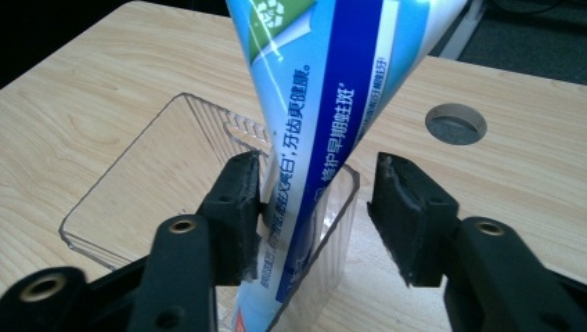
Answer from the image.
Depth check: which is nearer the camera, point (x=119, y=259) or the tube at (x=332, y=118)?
The tube at (x=332, y=118) is closer.

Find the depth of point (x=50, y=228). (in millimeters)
Roughly 267 mm from the viewpoint.

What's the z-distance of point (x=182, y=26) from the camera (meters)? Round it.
Somewhere near 0.43 m.

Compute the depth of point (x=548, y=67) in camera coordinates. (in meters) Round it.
The depth is 1.13 m.

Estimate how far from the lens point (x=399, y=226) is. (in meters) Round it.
It's 0.08 m away.

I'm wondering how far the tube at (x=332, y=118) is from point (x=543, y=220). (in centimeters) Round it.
That's roughly 22 cm.

